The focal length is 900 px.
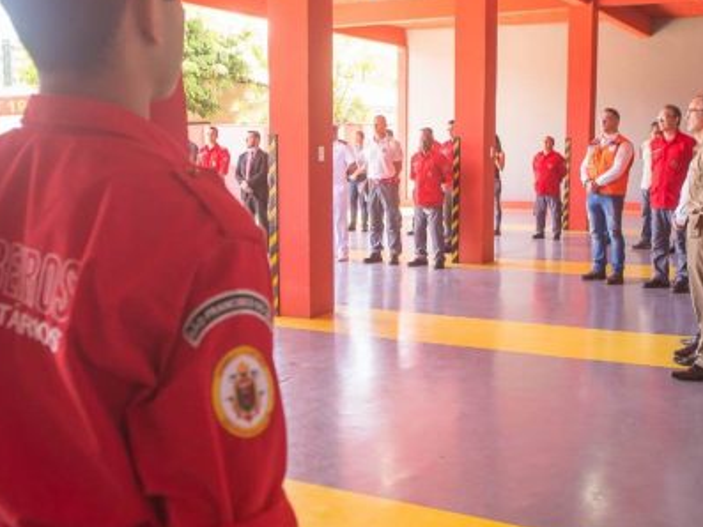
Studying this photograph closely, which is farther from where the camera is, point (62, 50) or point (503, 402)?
point (503, 402)

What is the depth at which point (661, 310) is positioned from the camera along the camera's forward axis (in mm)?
8397

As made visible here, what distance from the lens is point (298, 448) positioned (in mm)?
4643

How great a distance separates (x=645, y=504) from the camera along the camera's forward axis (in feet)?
12.4

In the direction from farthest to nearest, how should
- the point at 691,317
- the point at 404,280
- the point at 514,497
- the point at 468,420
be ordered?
the point at 404,280 → the point at 691,317 → the point at 468,420 → the point at 514,497

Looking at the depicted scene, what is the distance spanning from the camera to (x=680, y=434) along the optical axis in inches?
186

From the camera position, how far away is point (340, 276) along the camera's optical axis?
11.0 m

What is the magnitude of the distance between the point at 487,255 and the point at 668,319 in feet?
14.0

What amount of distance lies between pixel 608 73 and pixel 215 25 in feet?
36.2

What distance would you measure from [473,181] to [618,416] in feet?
23.3

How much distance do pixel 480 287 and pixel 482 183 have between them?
236cm

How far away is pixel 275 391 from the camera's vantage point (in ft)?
3.34

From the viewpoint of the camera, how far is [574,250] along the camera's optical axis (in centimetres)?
1346

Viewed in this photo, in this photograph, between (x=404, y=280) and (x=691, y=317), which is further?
(x=404, y=280)

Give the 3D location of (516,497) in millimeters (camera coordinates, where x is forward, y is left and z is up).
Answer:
(3883, -722, -1028)

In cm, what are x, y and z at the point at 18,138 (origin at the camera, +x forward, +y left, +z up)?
(111, 40, 15)

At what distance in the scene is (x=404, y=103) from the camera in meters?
23.5

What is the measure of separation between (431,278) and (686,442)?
618 cm

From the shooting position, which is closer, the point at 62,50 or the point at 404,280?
the point at 62,50

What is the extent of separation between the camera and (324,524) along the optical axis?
3.68m

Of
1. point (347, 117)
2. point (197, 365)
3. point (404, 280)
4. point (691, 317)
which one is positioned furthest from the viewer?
point (347, 117)

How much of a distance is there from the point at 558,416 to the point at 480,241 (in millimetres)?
6943

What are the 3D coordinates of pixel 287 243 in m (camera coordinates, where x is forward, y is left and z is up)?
(8.42, 0.59, 0.19)
